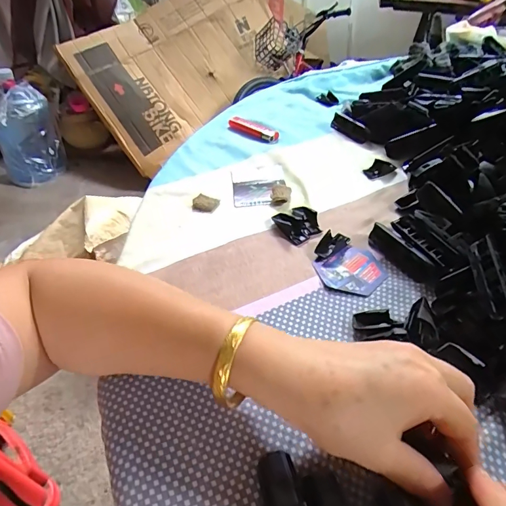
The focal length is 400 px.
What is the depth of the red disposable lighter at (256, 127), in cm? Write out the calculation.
Edges: (228, 120), (278, 138)
Real size ~ 7.4 cm
Size in the image = sqrt((278 - 228)**2 + (138 - 120)**2) = 53 px
Distance = focal length * real size / size in the image = 400 * 7.4 / 53 = 55.8 cm
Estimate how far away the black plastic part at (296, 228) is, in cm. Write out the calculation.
Edges: (280, 233), (317, 212)
Real size ~ 4.1 cm
Size in the image = sqrt((317 - 280)**2 + (233 - 212)**2) = 43 px
Distance = focal length * real size / size in the image = 400 * 4.1 / 43 = 38.1 cm
